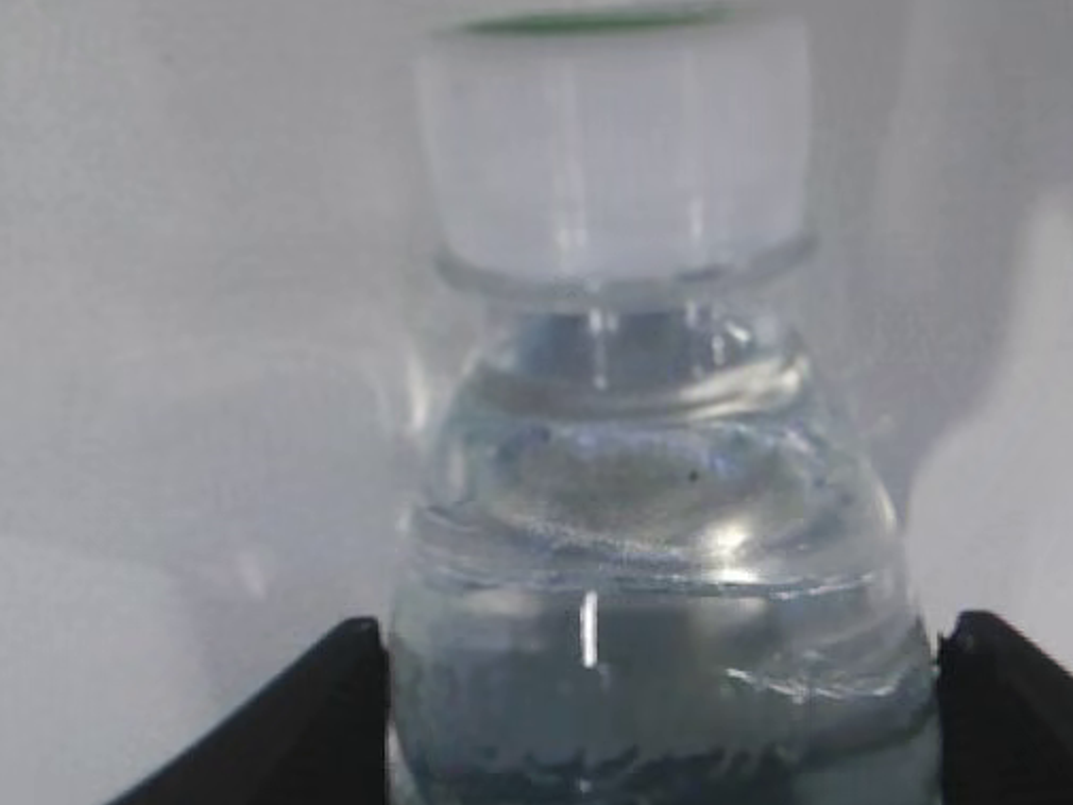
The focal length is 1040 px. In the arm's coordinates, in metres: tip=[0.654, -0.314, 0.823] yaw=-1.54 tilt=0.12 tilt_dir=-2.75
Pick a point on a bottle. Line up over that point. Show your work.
Bottle: pixel (663, 742)
Where the gripper would land: (662, 646)
Gap right in the image ≈ -0.001 m
Gap up in the image ≈ 0.004 m
Image right, in the arm's axes = (cos(yaw), sin(yaw)) = (cos(-1.54), sin(-1.54)) = (0.031, -1.000)
Image up, in the arm's axes = (-sin(yaw), cos(yaw)) = (1.000, 0.031)
Move = gap right * image right + gap up * image up = -0.001 * (0.031, -1.000) + 0.004 * (1.000, 0.031) = (0.004, 0.001) m
New position = tip + move = (0.654, -0.314) + (0.004, 0.001) = (0.658, -0.313) m
Length of the move = sqrt(0.004^2 + 0.001^2) = 0.004 m
Lined up before the move (within 0.02 m)? 0.004 < 0.02, so yes
